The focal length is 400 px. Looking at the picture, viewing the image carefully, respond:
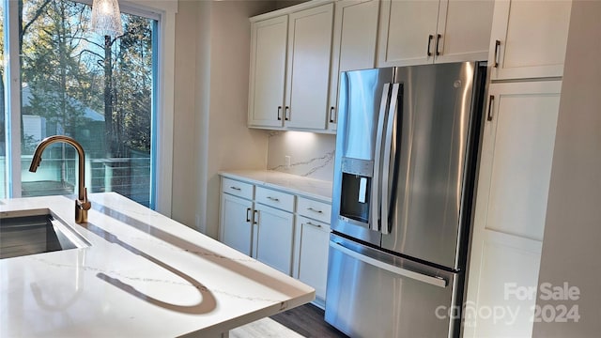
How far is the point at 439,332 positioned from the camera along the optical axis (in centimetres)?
209

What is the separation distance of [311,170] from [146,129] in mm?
1639

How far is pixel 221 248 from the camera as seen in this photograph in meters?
1.42

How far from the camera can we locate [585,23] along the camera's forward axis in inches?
55.4

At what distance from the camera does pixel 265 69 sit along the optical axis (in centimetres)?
377

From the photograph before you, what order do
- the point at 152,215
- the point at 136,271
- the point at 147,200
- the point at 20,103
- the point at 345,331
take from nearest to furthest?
the point at 136,271, the point at 152,215, the point at 345,331, the point at 20,103, the point at 147,200

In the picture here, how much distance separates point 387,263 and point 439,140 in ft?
2.46

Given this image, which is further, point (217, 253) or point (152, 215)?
point (152, 215)

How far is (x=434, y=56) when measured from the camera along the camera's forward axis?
244cm

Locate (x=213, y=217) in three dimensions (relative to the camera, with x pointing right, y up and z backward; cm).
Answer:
(-86, -48, -392)

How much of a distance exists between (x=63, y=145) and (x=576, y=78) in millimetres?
3548

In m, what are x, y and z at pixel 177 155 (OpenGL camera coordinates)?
(-1.24, 0.14, -3.99)

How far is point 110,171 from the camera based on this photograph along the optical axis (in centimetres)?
368

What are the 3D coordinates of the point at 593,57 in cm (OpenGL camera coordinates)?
(103, 39, -140)

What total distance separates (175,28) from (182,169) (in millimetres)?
1367

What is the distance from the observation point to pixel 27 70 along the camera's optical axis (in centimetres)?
314

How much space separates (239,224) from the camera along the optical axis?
3650 mm

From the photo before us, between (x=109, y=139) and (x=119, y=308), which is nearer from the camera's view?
(x=119, y=308)

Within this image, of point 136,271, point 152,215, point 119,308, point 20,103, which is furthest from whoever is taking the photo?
point 20,103

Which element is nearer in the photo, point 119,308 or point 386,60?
point 119,308

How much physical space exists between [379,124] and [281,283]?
1.33 metres

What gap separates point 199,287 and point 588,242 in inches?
53.7

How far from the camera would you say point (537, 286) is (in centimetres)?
160
